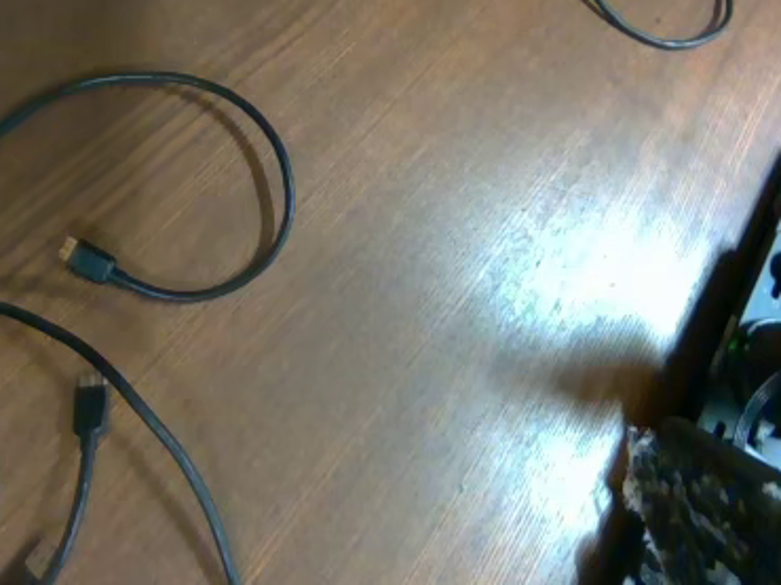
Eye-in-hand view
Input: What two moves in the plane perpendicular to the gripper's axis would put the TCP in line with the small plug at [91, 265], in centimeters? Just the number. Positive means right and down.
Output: (-11.7, 10.2)
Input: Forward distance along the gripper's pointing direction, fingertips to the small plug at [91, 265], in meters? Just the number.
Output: 0.219
